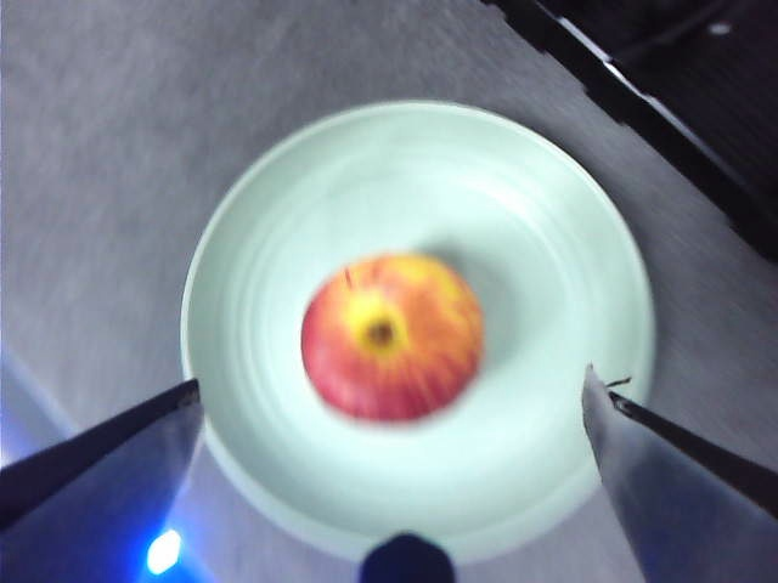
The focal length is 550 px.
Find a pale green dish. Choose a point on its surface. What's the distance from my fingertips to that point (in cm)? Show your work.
Where the fingertips would meet: pixel (398, 395), depth ~ 13.4 cm
Pale green dish: pixel (450, 181), depth ~ 24.8 cm
Forward = object depth - fingertip depth = 24.8 - 13.4 = 11.4 cm
Right of the fingertips ~ 2.4 cm
Down from the fingertips ~ -7.5 cm
Total distance = sqrt(forward**2 + right**2 + down**2) = sqrt(11.4**2 + 2.4**2 + (-7.5)**2) = 13.9 cm
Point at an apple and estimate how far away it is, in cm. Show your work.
Pixel: (393, 328)
Opposite edges: (302, 337), (483, 337)
Apparent span = 483 - 302 = 181 px
Actual span ~ 6.6 cm
Depth = focal length * actual span / apparent span = 550 * 6.6 / 181 = 20.1 cm
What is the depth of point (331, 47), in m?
0.266
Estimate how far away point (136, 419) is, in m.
0.104
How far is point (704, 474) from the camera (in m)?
0.090
